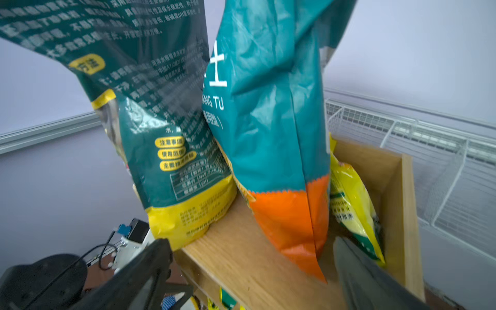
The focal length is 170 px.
If the hand keeps moving straight where it points, how far until the fingertips are level with the yellow fertilizer bag near column 352, row 207? [metres]
0.093
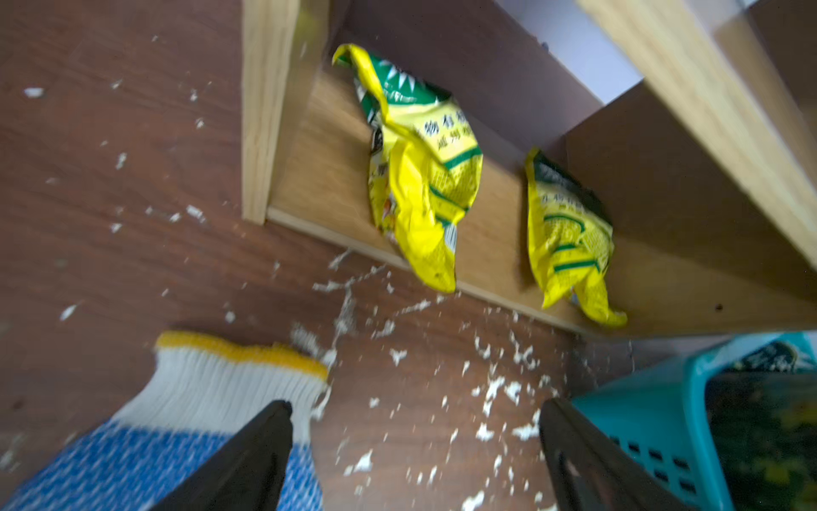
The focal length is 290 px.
If the hand keeps moving straight where it points, how far until the fingertips are level with the yellow fertilizer bag near column 427, row 155? [metres]
0.101
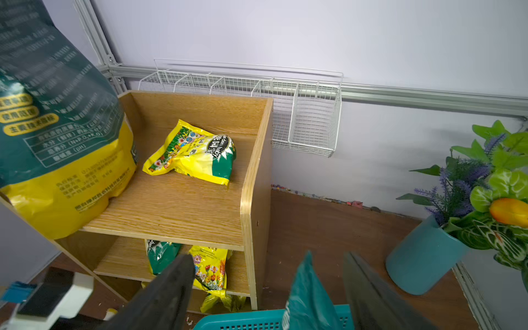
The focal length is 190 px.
If the hand keeps moving straight where it points, how far until the fingertips are level with the basket near column 263, row 320? [metres]
0.126
